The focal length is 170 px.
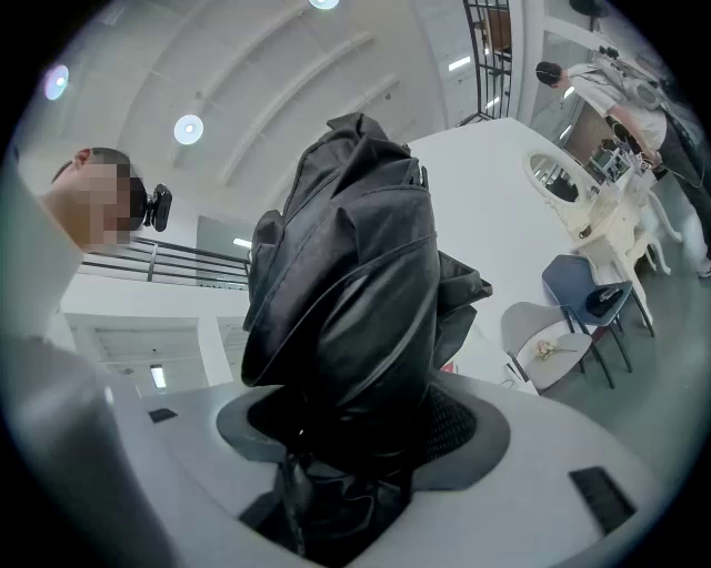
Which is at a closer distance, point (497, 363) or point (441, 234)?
point (497, 363)

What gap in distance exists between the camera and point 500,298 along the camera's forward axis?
105.8 centimetres

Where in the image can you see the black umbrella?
[356, 290]

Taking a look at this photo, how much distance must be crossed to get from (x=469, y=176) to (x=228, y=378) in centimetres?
307.9

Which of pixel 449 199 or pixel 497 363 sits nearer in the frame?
pixel 497 363

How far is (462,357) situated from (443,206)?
1248 mm

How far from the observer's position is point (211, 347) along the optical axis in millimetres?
1406

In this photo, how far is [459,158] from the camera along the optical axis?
1286 mm

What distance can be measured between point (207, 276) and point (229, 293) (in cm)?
65.2

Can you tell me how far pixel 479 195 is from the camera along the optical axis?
3.895ft

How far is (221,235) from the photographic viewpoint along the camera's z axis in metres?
3.219

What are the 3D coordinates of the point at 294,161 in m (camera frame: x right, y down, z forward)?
(-1.801, -3.565, 4.019)

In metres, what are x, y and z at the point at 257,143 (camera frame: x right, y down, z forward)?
(-2.557, -3.612, 3.133)

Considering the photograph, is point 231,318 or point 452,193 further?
point 231,318

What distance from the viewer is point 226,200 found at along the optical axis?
3.346 m

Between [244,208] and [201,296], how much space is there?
129.25 inches

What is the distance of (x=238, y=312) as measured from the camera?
1.944 metres

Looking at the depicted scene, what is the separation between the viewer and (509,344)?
2.959 feet
